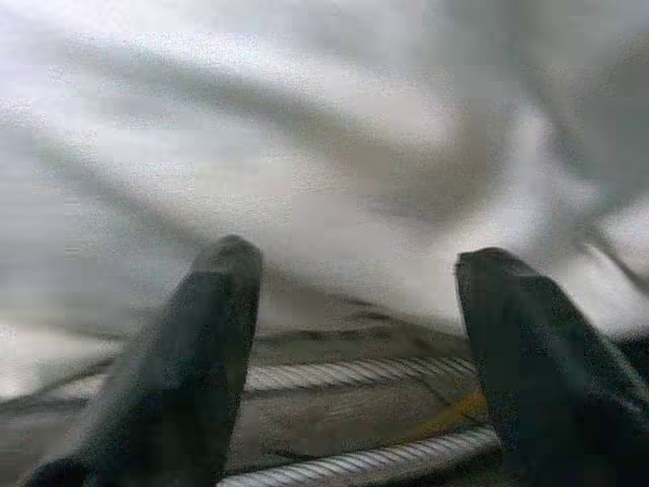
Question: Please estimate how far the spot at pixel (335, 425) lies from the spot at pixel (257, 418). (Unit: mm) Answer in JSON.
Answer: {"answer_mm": 45}

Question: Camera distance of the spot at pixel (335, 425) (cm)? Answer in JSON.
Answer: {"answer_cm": 21.4}

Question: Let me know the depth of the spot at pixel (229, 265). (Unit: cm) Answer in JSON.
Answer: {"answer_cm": 8.0}

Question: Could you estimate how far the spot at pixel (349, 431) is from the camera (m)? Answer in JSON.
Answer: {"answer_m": 0.221}

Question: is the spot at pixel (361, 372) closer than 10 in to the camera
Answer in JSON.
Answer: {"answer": true}

